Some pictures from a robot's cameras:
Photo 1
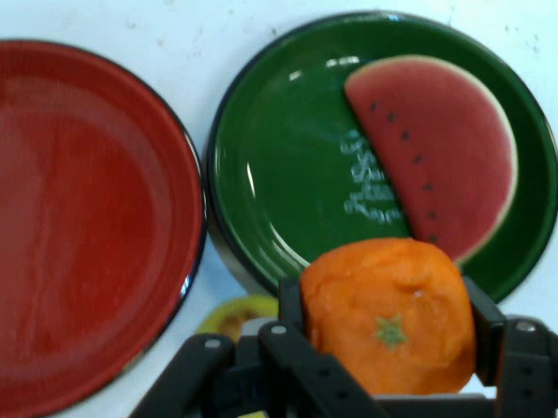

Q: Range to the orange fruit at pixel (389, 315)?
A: Around 15 centimeters.
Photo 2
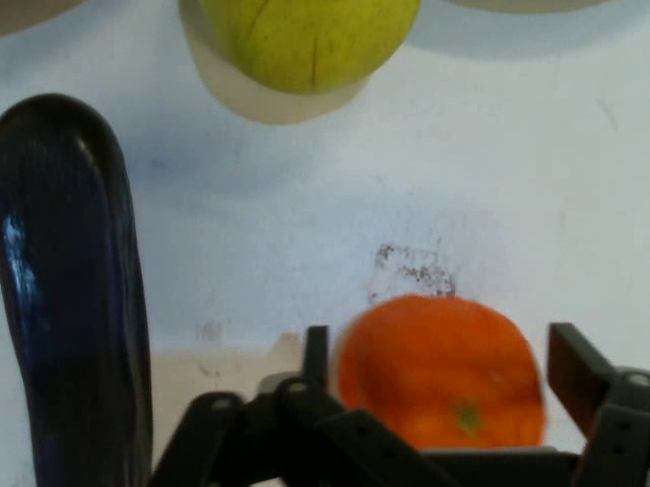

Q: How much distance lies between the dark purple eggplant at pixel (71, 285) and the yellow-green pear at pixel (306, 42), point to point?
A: Around 10 centimeters.
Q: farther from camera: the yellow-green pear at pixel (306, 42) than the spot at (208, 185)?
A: No.
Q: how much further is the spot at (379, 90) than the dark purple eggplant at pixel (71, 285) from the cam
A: Around 6 centimeters.
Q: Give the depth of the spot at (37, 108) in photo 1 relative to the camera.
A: Around 38 centimeters.
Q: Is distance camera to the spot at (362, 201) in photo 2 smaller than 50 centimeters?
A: Yes.
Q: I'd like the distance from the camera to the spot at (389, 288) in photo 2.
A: Around 23 centimeters.
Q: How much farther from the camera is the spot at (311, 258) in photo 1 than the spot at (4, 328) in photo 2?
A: 15 centimeters.
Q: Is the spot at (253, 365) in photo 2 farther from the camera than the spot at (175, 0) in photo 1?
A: No.
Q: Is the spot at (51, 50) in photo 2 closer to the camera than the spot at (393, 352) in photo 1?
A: No.
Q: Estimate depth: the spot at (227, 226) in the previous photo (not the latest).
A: Around 34 centimeters.
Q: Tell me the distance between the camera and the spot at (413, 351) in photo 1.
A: Around 15 centimeters.
